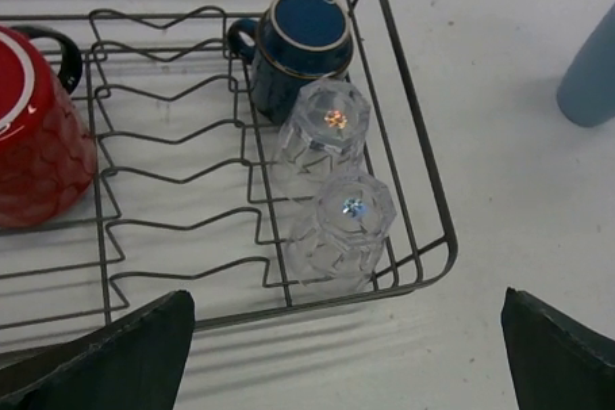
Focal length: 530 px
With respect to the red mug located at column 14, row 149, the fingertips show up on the right side of the frame.
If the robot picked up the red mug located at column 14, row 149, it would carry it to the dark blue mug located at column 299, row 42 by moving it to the right in the frame.
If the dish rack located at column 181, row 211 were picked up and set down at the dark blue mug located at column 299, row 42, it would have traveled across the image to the right.
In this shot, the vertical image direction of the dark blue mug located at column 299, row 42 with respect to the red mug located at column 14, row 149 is up.
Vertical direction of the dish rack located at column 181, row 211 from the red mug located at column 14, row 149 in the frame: down
